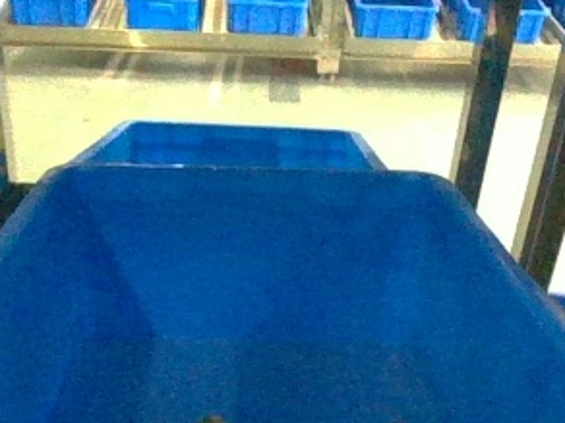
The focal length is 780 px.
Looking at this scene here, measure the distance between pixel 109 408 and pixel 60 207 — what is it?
16.2 centimetres

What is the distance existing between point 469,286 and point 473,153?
55.9cm

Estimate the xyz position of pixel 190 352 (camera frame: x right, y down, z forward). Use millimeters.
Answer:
(-81, 125, 670)

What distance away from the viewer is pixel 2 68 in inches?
40.91

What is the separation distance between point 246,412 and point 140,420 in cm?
8.3

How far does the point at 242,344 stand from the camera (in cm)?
68.7

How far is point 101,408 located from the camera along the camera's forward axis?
22.89 inches

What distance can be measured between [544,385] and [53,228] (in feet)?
1.17

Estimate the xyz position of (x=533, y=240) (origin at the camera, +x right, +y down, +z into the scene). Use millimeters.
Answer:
(329, 41, 1060)

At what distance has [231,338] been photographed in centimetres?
69.5

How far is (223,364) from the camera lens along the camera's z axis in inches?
25.87

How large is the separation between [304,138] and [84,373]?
1.847 feet

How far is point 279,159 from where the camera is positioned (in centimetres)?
109.2

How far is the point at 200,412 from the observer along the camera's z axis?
59.3 cm

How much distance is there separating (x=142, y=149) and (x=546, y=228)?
0.55 meters

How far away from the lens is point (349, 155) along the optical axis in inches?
40.74

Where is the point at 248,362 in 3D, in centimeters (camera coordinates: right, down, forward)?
(-3.0, 13.1, 66.3)

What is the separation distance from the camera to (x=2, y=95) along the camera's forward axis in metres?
1.03
